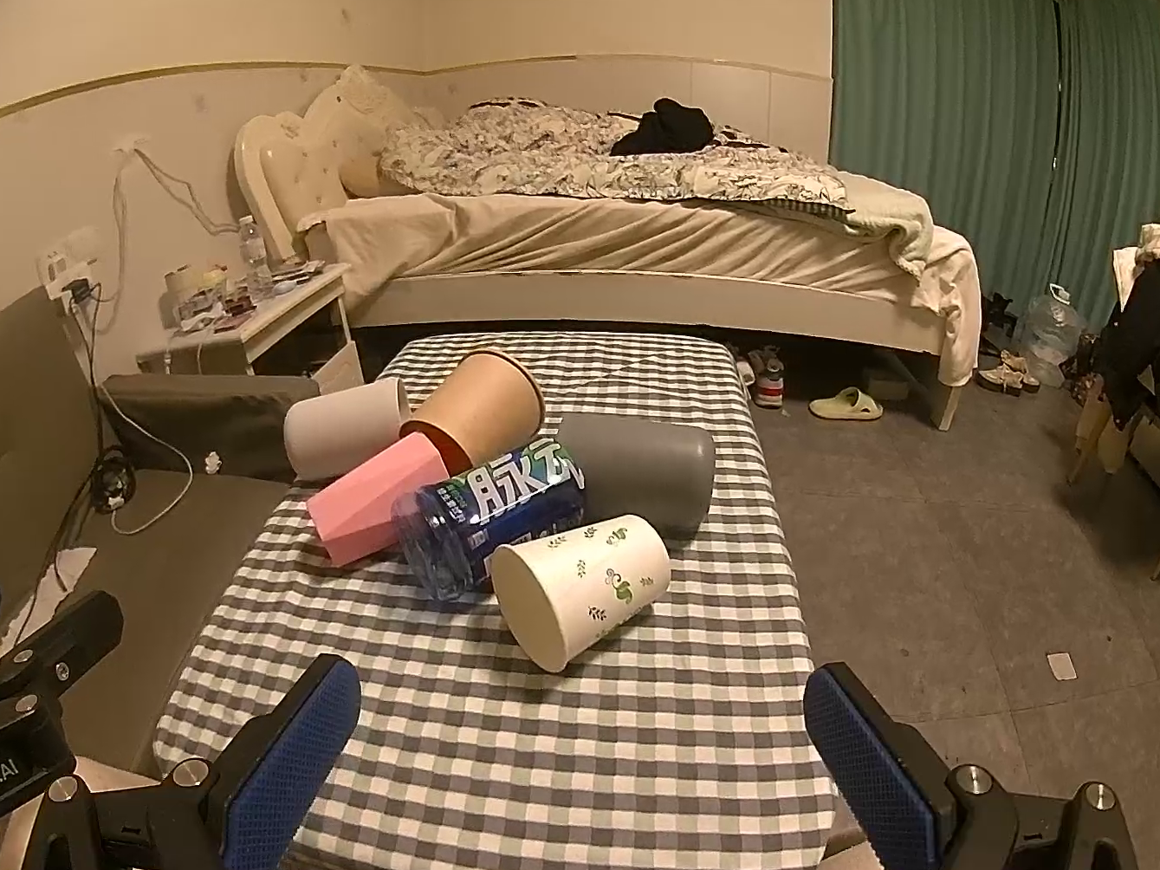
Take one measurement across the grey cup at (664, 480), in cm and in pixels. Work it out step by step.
True size ≈ 8.5 cm
Opposite edges: (580, 468), (713, 487)
Size in the image = √((713 − 580)² + (487 − 468)²) = 134 px
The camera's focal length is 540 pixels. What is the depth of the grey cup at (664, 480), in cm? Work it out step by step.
Distance = focal length × true size / size in the image = 540 × 8.5 / 134 = 34.3 cm
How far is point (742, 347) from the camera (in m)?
1.520
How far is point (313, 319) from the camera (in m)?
1.267
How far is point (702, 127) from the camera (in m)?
1.593
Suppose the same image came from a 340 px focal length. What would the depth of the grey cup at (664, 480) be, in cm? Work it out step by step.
Distance = focal length × true size / size in the image = 340 × 8.5 / 134 = 21.6 cm
